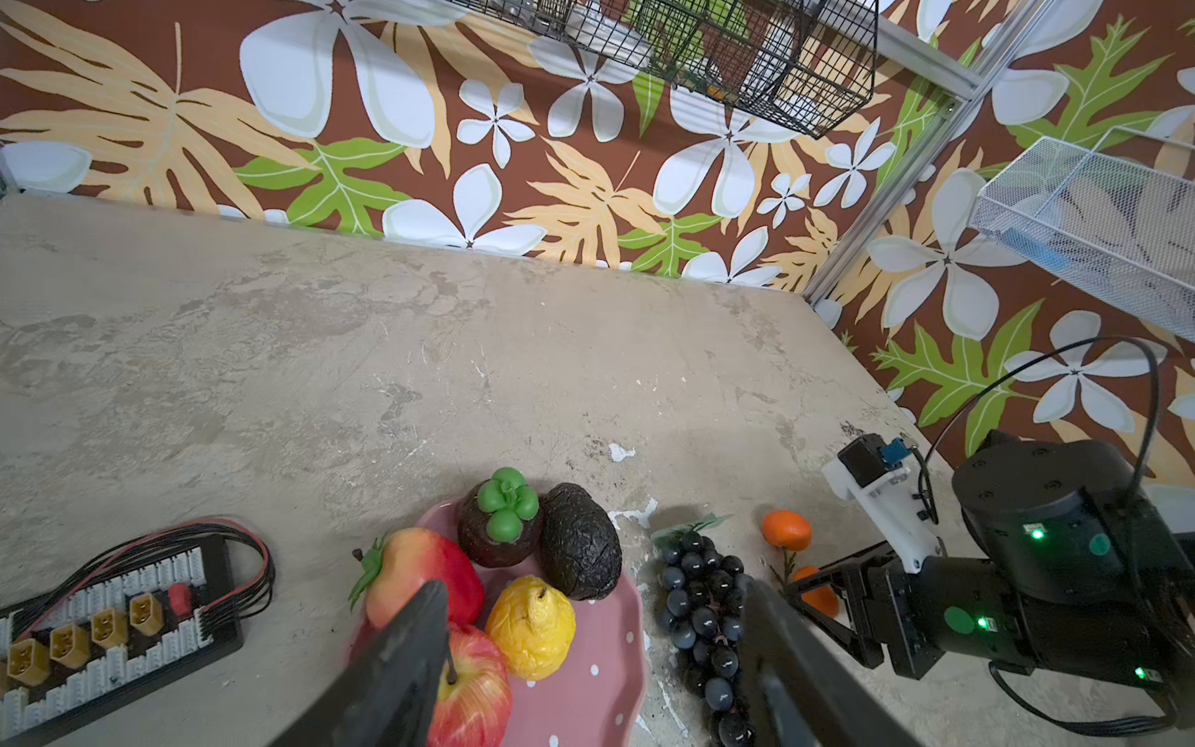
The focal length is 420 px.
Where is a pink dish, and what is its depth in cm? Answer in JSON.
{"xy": [582, 706], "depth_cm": 27.7}
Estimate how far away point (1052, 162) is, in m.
0.55
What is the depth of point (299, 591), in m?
0.28
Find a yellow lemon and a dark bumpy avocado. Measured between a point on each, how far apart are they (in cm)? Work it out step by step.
Yellow lemon: pixel (533, 620), depth ≈ 25.2 cm
Dark bumpy avocado: pixel (579, 540), depth ≈ 29.3 cm
Offset across the image ≈ 3.9 cm
Depth offset = 29.3 - 25.2 = 4.1 cm
Distance = sqrt(offset across the image^2 + depth offset^2) = sqrt(3.9^2 + 4.1^2) = 5.7 cm
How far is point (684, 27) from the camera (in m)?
0.49
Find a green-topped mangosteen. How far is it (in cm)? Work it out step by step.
Position in the image: (500, 522)
Opposite edges: (473, 488), (527, 556)
Apparent size = sqrt((527 - 473)^2 + (556 - 488)^2) = 87 px
Physical size ≈ 5.8 cm
Depth = focal length * physical size / apparent size = 420 * 5.8 / 87 = 28.0 cm
